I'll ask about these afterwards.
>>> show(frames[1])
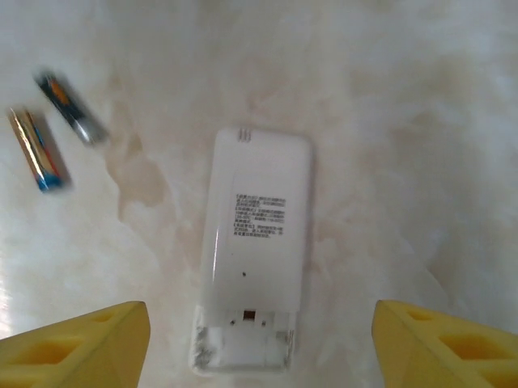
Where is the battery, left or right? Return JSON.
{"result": "left"}

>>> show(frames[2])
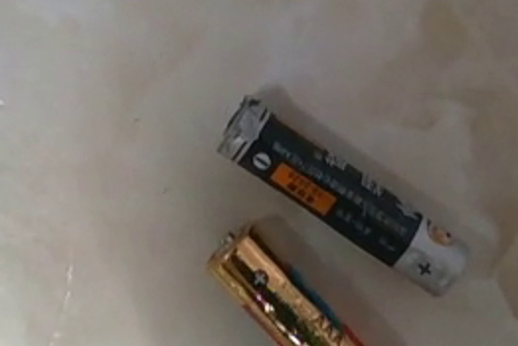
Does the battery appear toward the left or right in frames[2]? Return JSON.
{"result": "right"}

